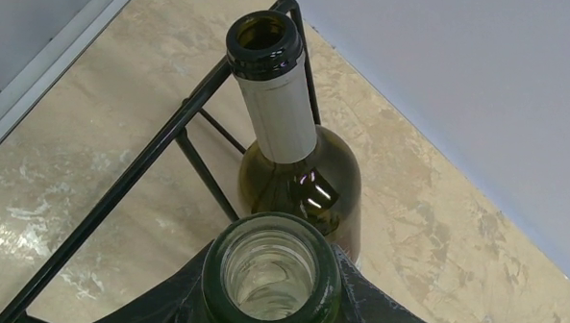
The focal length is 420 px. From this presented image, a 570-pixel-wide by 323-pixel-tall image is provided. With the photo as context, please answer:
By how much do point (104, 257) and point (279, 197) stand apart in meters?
0.19

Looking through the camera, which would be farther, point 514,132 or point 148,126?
point 514,132

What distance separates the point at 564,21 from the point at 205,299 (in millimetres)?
360

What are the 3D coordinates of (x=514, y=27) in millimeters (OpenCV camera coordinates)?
(196, -114, 350)

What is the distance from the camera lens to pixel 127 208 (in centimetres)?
34.6

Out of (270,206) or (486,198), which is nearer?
(270,206)

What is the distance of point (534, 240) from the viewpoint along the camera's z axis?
592 millimetres

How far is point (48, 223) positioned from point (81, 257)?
0.04 m

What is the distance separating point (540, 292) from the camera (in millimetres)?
585

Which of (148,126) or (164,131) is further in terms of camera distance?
(148,126)

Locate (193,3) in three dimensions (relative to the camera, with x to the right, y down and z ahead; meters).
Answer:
(-0.085, -0.148, 0.398)

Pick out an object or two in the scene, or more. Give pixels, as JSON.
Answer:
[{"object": "black thin-wire rack", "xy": [93, 218]}, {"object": "clear bottle", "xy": [271, 281]}]

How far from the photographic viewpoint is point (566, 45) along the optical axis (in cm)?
33.8

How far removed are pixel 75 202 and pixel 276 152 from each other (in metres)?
0.21

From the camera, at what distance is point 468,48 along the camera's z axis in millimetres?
391

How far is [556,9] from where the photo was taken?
1.046 ft

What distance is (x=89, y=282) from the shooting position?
12.81 inches

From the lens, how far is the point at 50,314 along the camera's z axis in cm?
31.0
